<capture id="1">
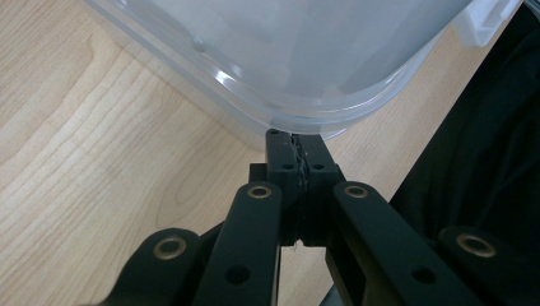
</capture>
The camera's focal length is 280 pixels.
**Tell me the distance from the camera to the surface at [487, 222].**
Roughly 0.221 metres.

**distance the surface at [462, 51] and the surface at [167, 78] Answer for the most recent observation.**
Roughly 0.248 metres.

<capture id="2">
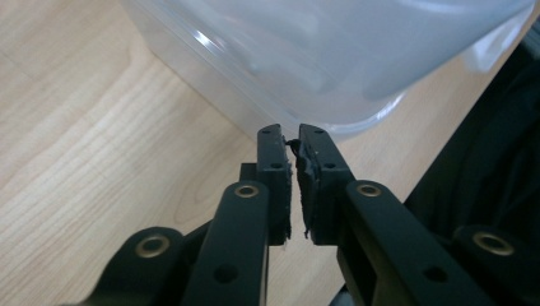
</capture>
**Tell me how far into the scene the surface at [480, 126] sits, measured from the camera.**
Roughly 0.258 metres.

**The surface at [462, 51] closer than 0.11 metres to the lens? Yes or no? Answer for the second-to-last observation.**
No.

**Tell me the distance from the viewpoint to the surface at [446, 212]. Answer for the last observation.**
Roughly 0.250 metres.

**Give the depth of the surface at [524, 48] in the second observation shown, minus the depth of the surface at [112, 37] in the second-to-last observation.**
0.080 metres.

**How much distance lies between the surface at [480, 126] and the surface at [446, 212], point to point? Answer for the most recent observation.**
Roughly 0.088 metres.

